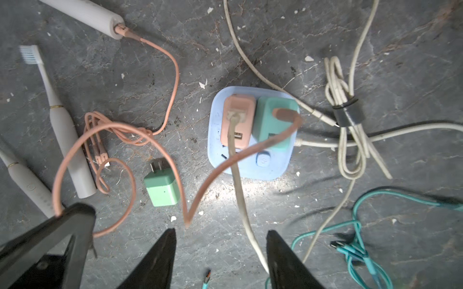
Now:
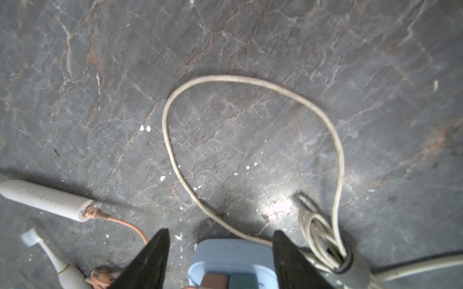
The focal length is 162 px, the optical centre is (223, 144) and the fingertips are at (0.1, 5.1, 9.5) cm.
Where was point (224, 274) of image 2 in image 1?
[253, 96]
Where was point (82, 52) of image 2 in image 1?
out of view
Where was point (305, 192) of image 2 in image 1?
[335, 47]
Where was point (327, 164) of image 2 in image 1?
[362, 20]
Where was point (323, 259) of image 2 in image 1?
[335, 96]
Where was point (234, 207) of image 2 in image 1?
[268, 55]
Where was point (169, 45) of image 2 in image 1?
out of view
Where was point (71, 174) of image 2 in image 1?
out of view
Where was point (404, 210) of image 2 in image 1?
[404, 77]
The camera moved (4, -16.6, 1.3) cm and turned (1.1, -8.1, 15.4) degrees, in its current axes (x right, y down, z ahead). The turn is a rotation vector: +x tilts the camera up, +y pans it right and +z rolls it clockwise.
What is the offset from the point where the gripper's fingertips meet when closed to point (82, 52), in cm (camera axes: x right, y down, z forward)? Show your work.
Match in image 1: out of view, so can't triangulate
Depth by eye ≈ 15.0 cm
Right of the camera ≈ -13.0 cm
Down from the camera ≈ -8.0 cm
Offset = (right, down, depth) − fingertips = (-13.0, -8.0, 15.0) − (0.1, 5.1, 9.5) = (-13.1, -13.1, 5.5) cm
Between the fingers? no
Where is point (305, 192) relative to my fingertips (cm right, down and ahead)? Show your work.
Match in image 1: (335, 47)
Lens distortion: small
Corrected for the turn = (335, 47) rotated by (-1.1, 8.1, -15.4) degrees = (337, 10)
Shift in y = 10 − 192 = -182 px
Pixels from centre = 10 − 144 = -134 px
Depth = (focal length × move down − pixels from centre × move ahead) ÷ shift = (162 × (-16.6) − (-134) × 1.3) ÷ (-182) = (-2689.2 − (-174.2)) ÷ (-182) = -2515 ÷ (-182) = 13.8 cm
Right of the camera ≈ 7.0 cm
Down from the camera ≈ 3.8 cm
Offset = (right, down, depth) − fingertips = (7.0, 3.8, 13.8) − (0.1, 5.1, 9.5) = (6.9, -1.3, 4.3) cm
Between the fingers? no
